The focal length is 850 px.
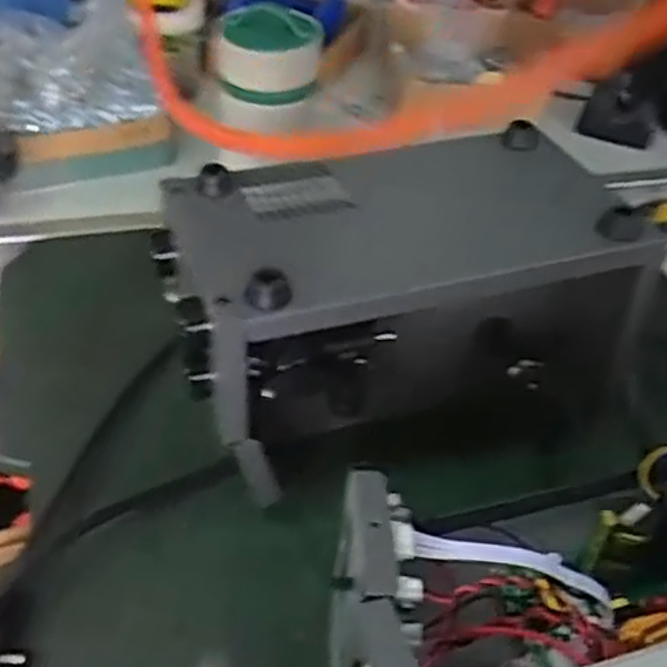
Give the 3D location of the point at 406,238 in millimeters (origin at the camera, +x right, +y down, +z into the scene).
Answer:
(56, -73, 661)

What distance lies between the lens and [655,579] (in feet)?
1.488

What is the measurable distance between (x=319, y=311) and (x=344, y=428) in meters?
0.182

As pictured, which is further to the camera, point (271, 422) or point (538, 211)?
point (538, 211)

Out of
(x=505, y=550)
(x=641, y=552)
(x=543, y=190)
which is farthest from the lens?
(x=543, y=190)

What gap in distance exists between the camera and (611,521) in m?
0.420

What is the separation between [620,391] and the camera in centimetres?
61.0

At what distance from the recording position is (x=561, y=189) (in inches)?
25.91

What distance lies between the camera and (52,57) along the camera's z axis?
859 millimetres

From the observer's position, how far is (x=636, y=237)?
1.654 ft

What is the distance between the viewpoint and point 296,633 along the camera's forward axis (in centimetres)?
51.2

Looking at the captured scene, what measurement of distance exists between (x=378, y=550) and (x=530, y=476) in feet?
0.865

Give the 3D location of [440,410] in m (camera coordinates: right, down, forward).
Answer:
(0.078, 0.056, 0.621)

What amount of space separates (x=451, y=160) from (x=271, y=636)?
1.124 feet

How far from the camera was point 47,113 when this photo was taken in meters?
0.816

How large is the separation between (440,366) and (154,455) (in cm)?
20.7

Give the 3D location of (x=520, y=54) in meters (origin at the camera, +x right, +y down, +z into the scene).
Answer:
(0.237, -0.353, 1.091)

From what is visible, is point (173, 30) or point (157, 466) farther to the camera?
point (173, 30)

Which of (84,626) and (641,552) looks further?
(84,626)

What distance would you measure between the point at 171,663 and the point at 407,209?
0.351 metres

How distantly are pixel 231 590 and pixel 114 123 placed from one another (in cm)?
51.0

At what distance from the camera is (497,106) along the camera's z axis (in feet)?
3.439

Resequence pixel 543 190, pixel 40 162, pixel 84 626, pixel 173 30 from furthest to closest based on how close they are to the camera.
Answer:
pixel 173 30 > pixel 40 162 > pixel 543 190 > pixel 84 626
